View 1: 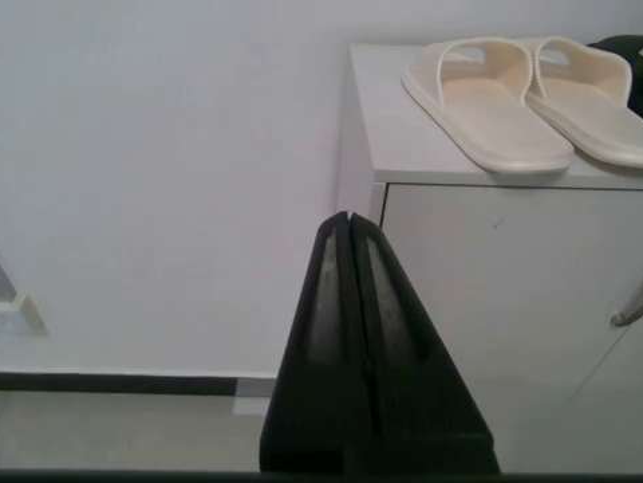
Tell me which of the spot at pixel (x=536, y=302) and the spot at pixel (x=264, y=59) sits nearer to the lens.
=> spot at pixel (x=536, y=302)
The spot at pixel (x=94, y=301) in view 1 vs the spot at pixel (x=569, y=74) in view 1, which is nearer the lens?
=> spot at pixel (x=569, y=74) in view 1
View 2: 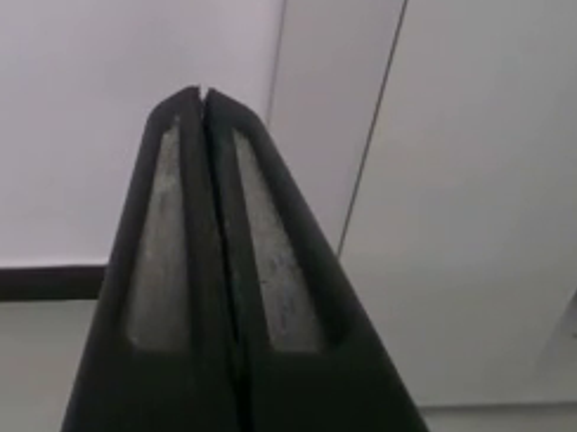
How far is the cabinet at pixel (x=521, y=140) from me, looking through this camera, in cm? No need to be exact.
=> 55
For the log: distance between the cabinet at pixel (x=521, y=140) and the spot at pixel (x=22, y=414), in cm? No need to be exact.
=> 59
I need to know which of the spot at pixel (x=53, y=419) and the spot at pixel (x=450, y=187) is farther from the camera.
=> spot at pixel (x=53, y=419)
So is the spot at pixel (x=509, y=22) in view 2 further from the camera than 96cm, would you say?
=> no
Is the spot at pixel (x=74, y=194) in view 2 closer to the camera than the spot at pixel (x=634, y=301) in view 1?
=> no
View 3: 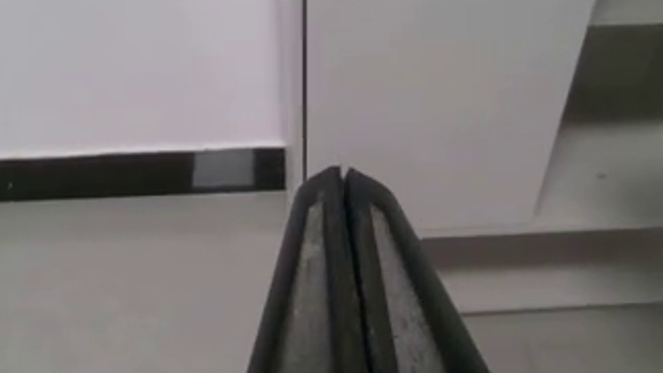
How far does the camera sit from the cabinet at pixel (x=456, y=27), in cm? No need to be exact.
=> 50
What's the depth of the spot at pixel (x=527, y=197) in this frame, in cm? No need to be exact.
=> 61
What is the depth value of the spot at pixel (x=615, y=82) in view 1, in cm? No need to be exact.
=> 31
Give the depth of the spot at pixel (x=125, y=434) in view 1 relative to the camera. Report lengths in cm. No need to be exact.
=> 75
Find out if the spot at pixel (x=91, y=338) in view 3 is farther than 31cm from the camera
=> yes
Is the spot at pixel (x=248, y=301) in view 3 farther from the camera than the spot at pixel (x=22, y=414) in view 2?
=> no
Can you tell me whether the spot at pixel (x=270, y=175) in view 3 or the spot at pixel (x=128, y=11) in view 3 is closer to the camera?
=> spot at pixel (x=128, y=11) in view 3
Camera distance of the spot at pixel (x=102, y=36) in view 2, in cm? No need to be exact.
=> 68
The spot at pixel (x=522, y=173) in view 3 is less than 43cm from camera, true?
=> no
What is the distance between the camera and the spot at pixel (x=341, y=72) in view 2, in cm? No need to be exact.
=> 55
